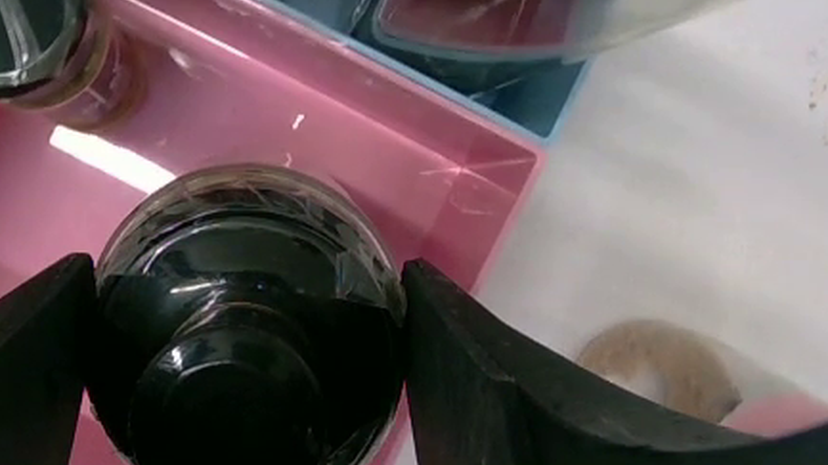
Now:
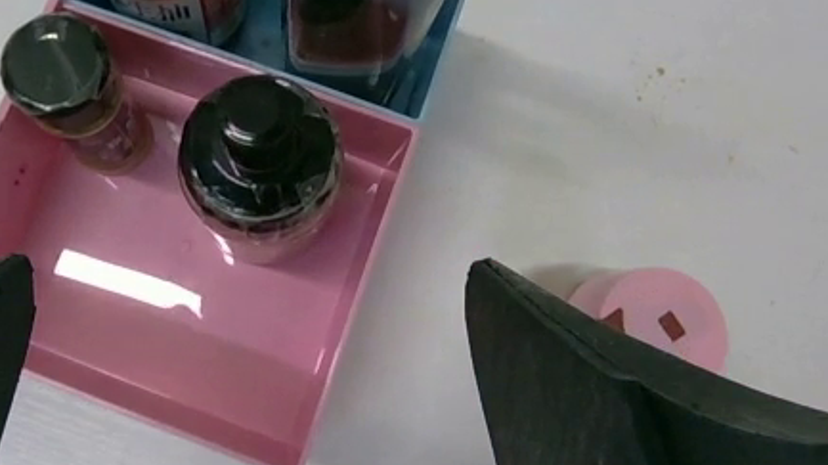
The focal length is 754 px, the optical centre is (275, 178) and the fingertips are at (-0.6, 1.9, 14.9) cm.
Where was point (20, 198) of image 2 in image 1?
out of view
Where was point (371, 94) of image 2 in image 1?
[481, 89]
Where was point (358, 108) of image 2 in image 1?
[469, 115]
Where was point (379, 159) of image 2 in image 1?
[481, 182]
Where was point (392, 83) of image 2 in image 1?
[518, 78]
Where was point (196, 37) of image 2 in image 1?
out of view
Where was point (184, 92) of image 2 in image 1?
[201, 30]
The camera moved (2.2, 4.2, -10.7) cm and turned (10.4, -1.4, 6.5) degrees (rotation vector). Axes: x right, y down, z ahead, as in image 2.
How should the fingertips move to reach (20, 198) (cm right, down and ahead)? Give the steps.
Match in image 1: out of view, so can't triangulate
Depth by eye ≈ 35.0 cm
Right of the camera = (x − centre x) × depth / focal length = (20 − 275) × 35.0 / 754 = -11.8 cm
Down from the camera = (y − centre y) × depth / focal length = (198 − 178) × 35.0 / 754 = 0.9 cm
Offset = (right, down, depth) − fingertips = (-11.8, 0.9, 35.0) − (-0.6, 1.9, 14.9) = (-11.2, -1.0, 20.1) cm
Between the fingers? no
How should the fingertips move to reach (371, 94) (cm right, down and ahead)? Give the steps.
Match in image 1: (481, 89)
Lens distortion: small
Corrected for the turn = (481, 89) rotated by (-10.4, 1.4, -6.5) degrees = (496, 202)
Parallax in x = 496 − 371 = 125 px
Pixels from centre = 496 − 275 = 221 px
Depth = (focal length × move right − pixels from centre × move ahead) / parallax = (754 × 2.2 − 221 × (-10.7)) / 125 = (1658.8 − (-2364.7)) / 125 = 4023.5 / 125 = 32.2 cm
Right of the camera = (x − centre x) × depth / focal length = (371 − 275) × 32.2 / 754 = 4.1 cm
Down from the camera = (y − centre y) × depth / focal length = (94 − 178) × 32.2 / 754 = -3.6 cm
Offset = (right, down, depth) − fingertips = (4.1, -3.6, 32.2) − (-0.6, 1.9, 14.9) = (4.7, -5.5, 17.3) cm
Between the fingers? no
